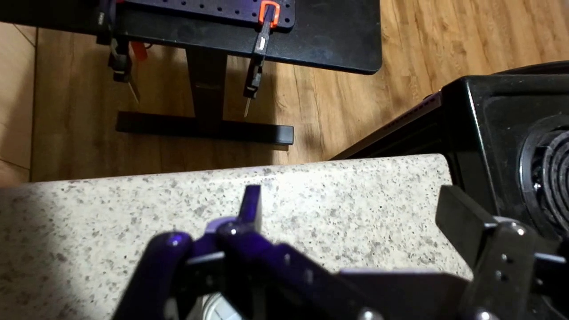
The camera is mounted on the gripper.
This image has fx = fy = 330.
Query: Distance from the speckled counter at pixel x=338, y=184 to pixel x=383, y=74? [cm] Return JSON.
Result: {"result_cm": 117.5}
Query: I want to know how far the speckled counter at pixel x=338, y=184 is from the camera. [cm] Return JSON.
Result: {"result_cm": 38.3}
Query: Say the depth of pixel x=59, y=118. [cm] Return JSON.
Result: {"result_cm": 105.0}
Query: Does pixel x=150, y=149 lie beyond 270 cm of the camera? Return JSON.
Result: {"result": false}
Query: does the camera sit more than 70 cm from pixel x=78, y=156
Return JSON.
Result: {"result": true}
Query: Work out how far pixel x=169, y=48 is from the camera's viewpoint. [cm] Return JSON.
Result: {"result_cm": 118.8}
